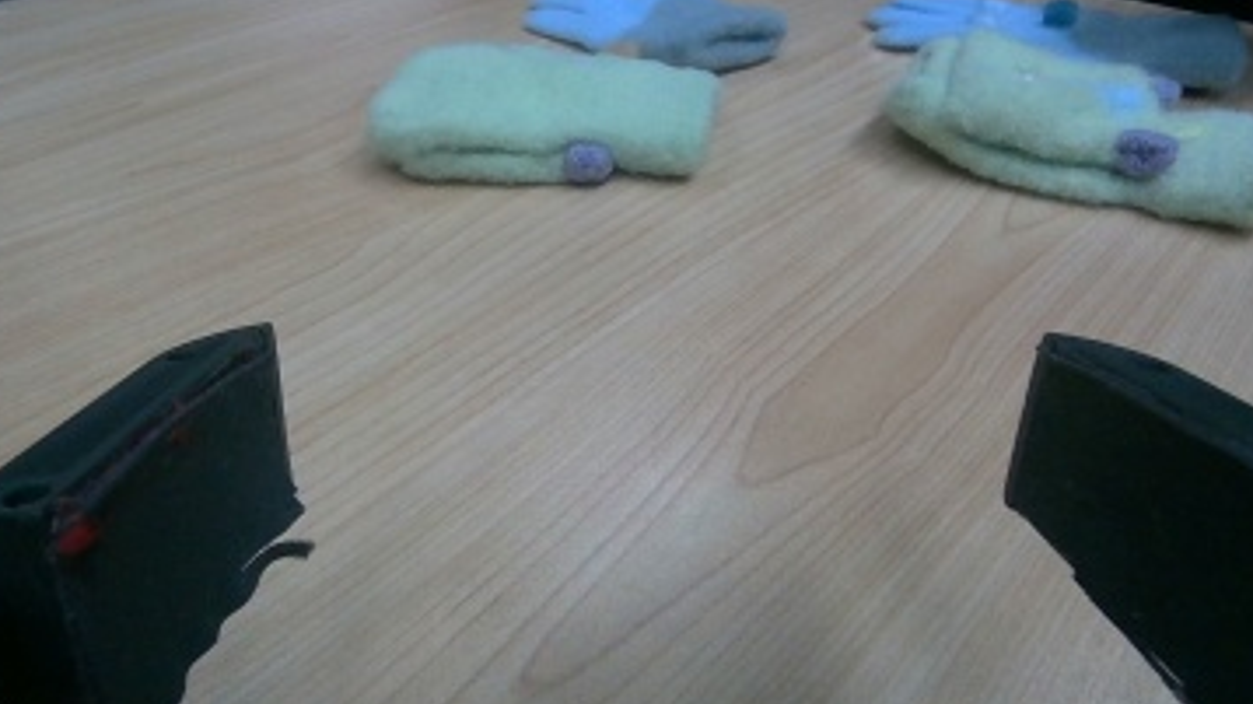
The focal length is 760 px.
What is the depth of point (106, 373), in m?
0.183
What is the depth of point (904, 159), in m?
0.256
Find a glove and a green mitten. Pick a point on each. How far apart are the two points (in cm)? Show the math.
Glove: pixel (1188, 47), depth ≈ 27.9 cm
Green mitten: pixel (491, 113), depth ≈ 24.1 cm
Gap across the image ≈ 25.6 cm
Depth gap = 27.9 - 24.1 = 3.8 cm
Distance = √(gap across the image² + depth gap²) = √(25.6² + 3.8²) = 25.9 cm
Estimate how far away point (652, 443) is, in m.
0.164
